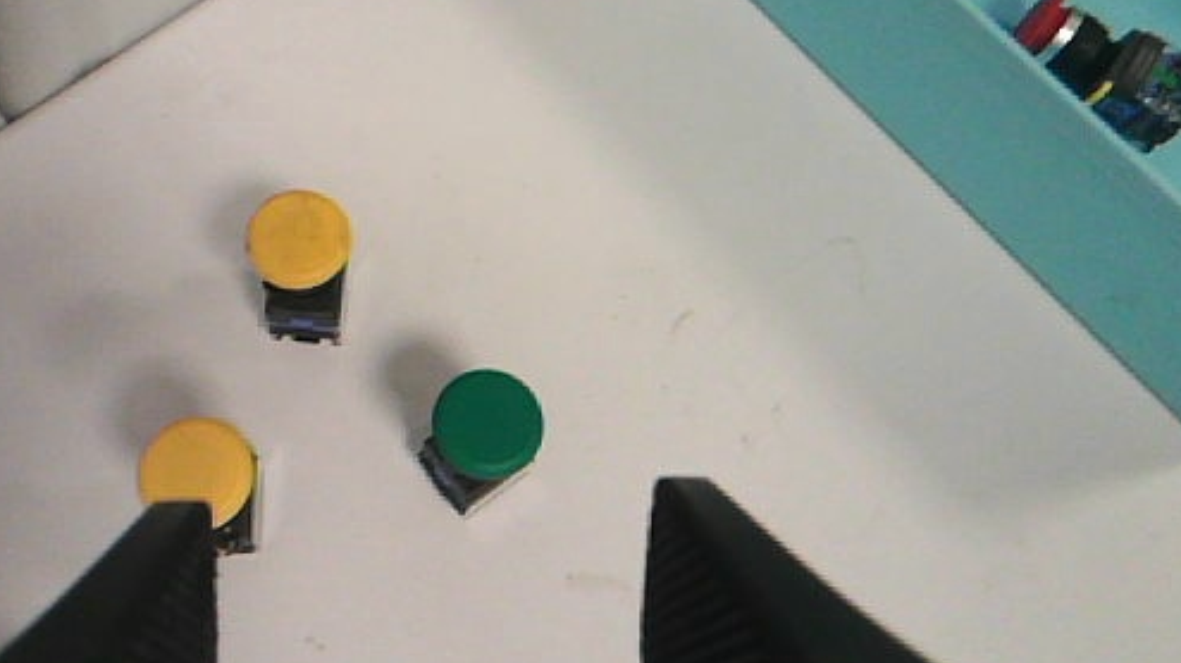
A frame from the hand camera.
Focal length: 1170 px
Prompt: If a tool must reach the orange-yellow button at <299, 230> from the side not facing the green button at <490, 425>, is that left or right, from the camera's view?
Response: left

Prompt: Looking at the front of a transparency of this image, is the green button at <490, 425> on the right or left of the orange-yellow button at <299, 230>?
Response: right

